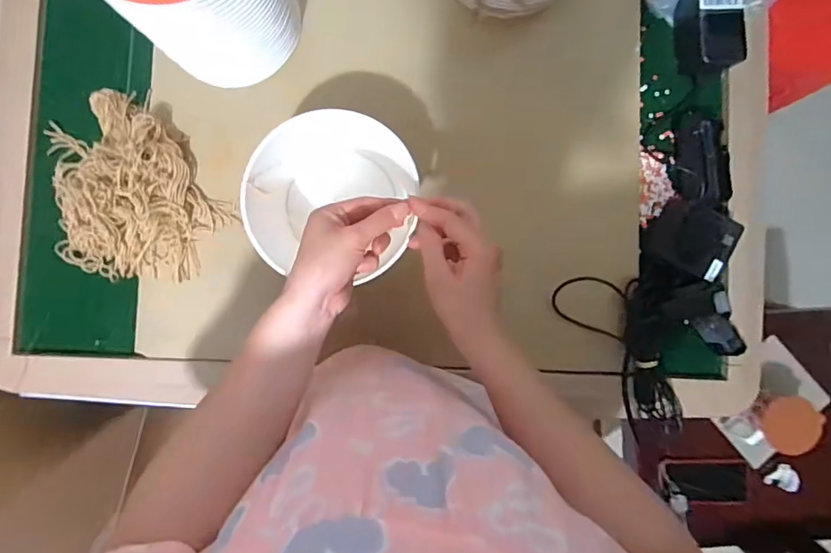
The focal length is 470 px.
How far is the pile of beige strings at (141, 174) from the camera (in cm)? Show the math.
Opposite edges: (112, 89), (112, 281)
Actual size ≈ 22.3 cm
Apparent size = 281 - 89 = 192 px
Depth = focal length * actual size / apparent size = 470 * 22.3 / 192 = 54.6 cm
